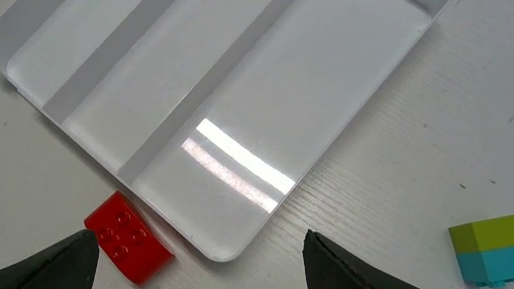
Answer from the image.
the cyan lego at (511, 264) from gripper fingertips: 0.213 metres
distance from camera to the red lego at (129, 244): 0.265 metres
the lime brick at (504, 231) left/right of gripper: right
fingertip plane to the lime brick at (504, 231): 0.059 metres
left or right the red lego at (129, 244): left
